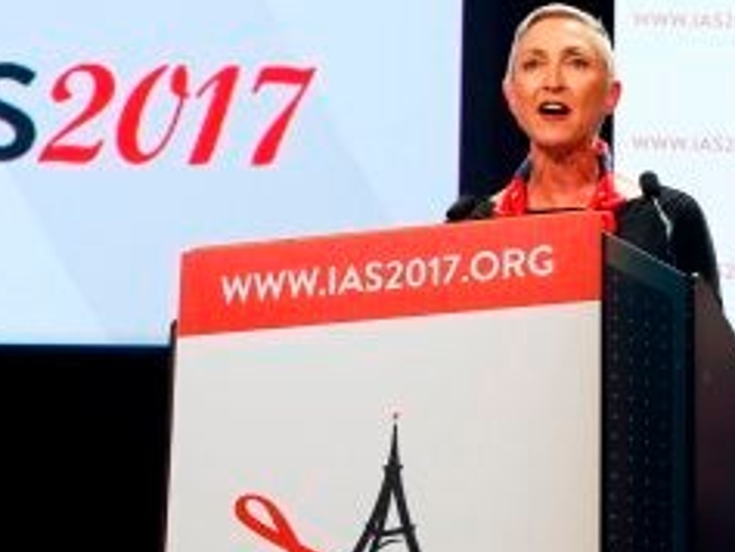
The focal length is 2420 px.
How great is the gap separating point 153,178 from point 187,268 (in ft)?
7.59

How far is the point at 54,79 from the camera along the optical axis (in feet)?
15.2

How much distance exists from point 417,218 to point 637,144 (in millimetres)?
556

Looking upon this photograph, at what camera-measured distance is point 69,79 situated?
4.64 metres

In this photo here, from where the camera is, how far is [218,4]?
466cm

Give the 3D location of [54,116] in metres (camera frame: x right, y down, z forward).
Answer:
(-0.59, -0.30, 4.63)

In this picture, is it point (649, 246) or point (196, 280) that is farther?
point (649, 246)

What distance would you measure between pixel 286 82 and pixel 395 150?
0.25m

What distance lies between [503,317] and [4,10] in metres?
2.76

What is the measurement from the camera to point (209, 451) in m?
2.20

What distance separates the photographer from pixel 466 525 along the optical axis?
207 centimetres

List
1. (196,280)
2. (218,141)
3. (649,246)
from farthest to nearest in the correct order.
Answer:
1. (218,141)
2. (649,246)
3. (196,280)

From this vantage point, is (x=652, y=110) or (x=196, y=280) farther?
(x=652, y=110)

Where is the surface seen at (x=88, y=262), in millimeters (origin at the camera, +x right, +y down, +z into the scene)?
(-522, -26, 4559)

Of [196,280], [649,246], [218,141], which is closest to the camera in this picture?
[196,280]

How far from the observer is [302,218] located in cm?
454

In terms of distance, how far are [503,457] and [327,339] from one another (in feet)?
0.67

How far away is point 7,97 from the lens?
4640 millimetres

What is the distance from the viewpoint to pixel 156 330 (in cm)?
451

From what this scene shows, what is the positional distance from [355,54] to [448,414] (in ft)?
8.45

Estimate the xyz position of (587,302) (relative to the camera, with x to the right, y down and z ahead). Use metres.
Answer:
(0.19, 0.02, 2.06)

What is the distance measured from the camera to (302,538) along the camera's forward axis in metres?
2.13
